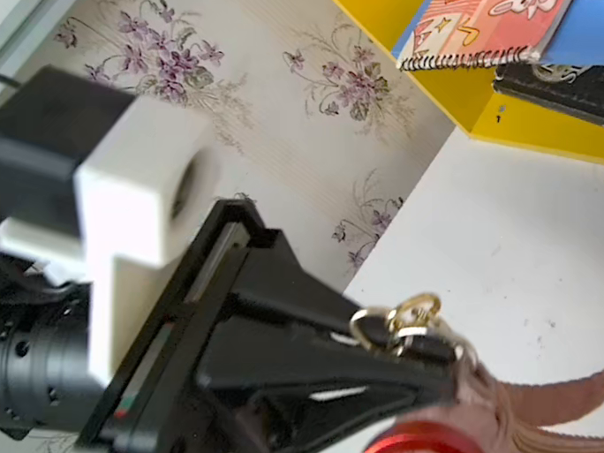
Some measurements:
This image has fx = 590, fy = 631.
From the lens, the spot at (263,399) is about 223 millimeters away.
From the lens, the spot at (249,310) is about 223 millimeters away.
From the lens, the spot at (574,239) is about 466 millimeters away.
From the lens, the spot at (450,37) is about 487 millimeters away.
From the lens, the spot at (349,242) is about 772 millimeters away.
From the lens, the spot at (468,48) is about 454 millimeters away.
